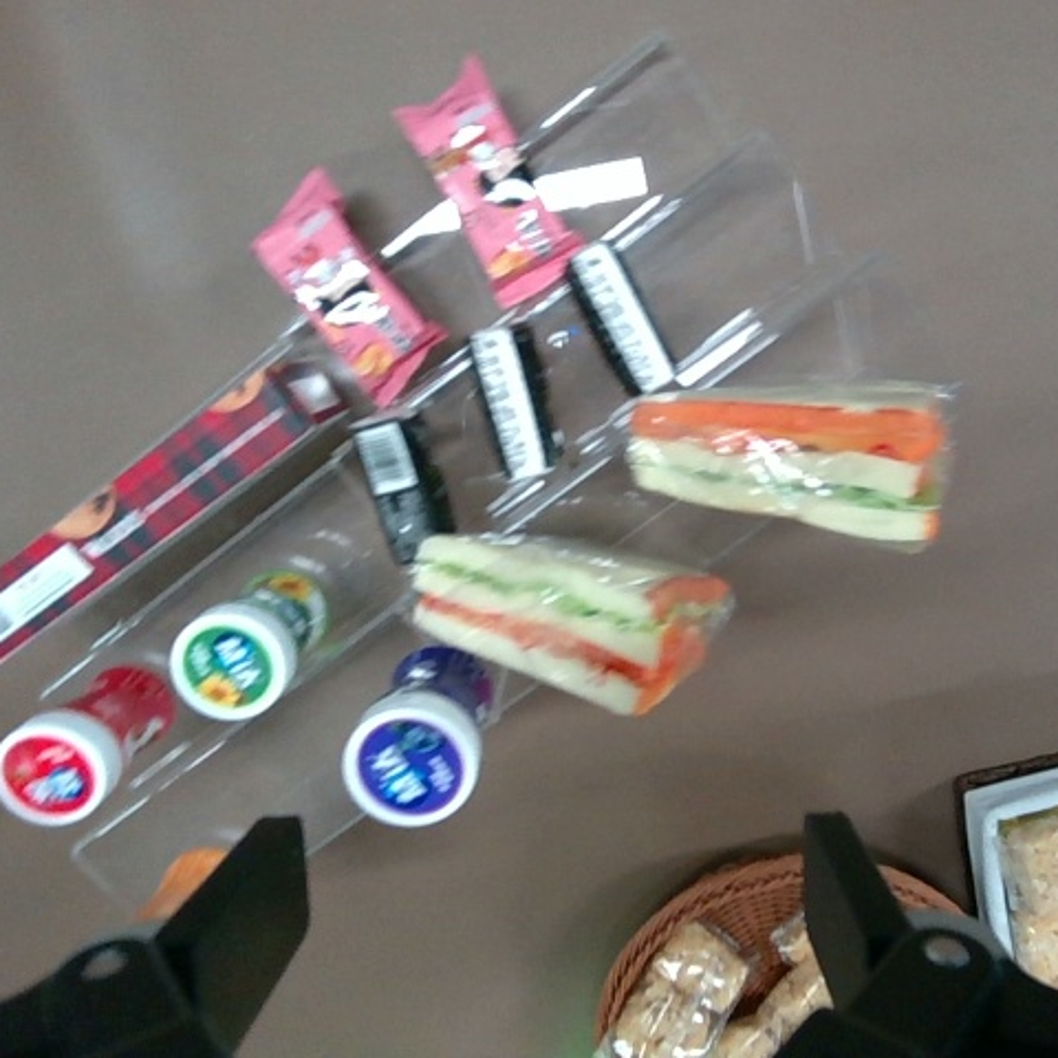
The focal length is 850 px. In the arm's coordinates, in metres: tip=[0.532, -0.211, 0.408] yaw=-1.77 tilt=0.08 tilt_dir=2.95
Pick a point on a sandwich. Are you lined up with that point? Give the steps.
Sandwich: pixel (834, 457)
Where the gripper would land: (593, 561)
Offset right in the picture ~ 0.094 m
Offset up in the picture ~ 0.043 m
Picture right, in the arm's axes = (cos(yaw), sin(yaw)) = (cos(-1.77), sin(-1.77)) = (-0.198, -0.980)
Picture up, in the arm's axes = (-sin(yaw), cos(yaw)) = (0.980, -0.198)
Move = offset right * picture right + offset up * picture up = 0.094 * (-0.198, -0.980) + 0.043 * (0.980, -0.198) = (0.024, -0.101) m
Goal = tip + move = (0.532, -0.211) + (0.024, -0.101) = (0.556, -0.312) m
Length of the move = sqrt(0.024**2 + (-0.101)**2) = 0.104 m
Lined up (within 0.02 m)? 0.104 >= 0.02, so no
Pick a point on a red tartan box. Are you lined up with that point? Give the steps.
Red tartan box: pixel (241, 430)
Where the gripper would land: (593, 561)
Offset right in the picture ~ -0.185 m
Offset up in the picture ~ 0.048 m
Picture right, in the arm's axes = (cos(yaw), sin(yaw)) = (cos(-1.77), sin(-1.77)) = (-0.198, -0.980)
Picture up, in the arm's axes = (-sin(yaw), cos(yaw)) = (0.980, -0.198)
Move = offset right * picture right + offset up * picture up = -0.185 * (-0.198, -0.980) + 0.048 * (0.980, -0.198) = (0.084, 0.172) m
Goal = tip + move = (0.532, -0.211) + (0.084, 0.172) = (0.616, -0.039) m
Length of the move = sqrt(0.084**2 + 0.172**2) = 0.191 m
Lined up (within 0.02 m)? 0.191 >= 0.02, so no
